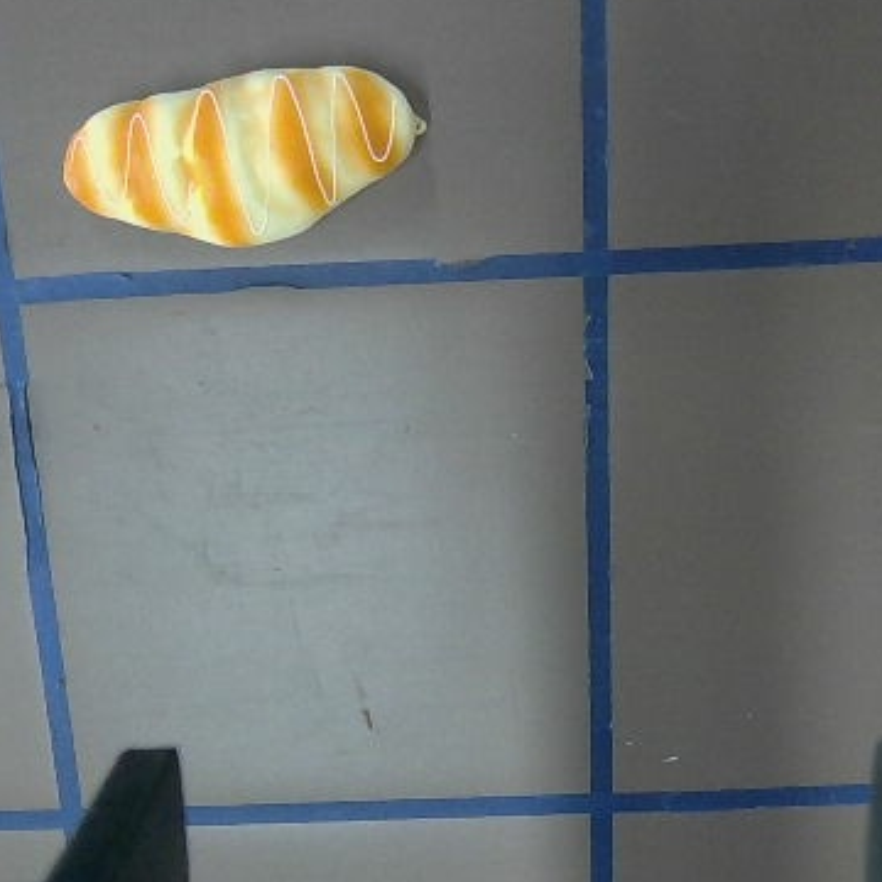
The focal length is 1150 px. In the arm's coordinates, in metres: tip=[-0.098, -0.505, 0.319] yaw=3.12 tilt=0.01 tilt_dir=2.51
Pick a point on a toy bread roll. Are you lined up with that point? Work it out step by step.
Toy bread roll: pixel (243, 160)
Spot straight below the gripper: (482, 418)
Offset right in the image ≈ -0.085 m
Offset up in the image ≈ 0.100 m
Image right, in the arm's axes = (cos(yaw), sin(yaw)) = (cos(3.12), sin(3.12)) = (-1.000, 0.022)
Image up, in the arm's axes = (-sin(yaw), cos(yaw)) = (-0.022, -1.000)
Move = offset right × image right + offset up × image up = -0.085 × (-1.000, 0.022) + 0.100 × (-0.022, -1.000) = (0.083, -0.102) m
Target = tip + move = (-0.098, -0.505) + (0.083, -0.102) = (-0.015, -0.607) m
Distance to move = √(0.083² + (-0.102)²) = 0.132 m
Lined up (within 0.02 m)? 0.132 ≥ 0.02, so no
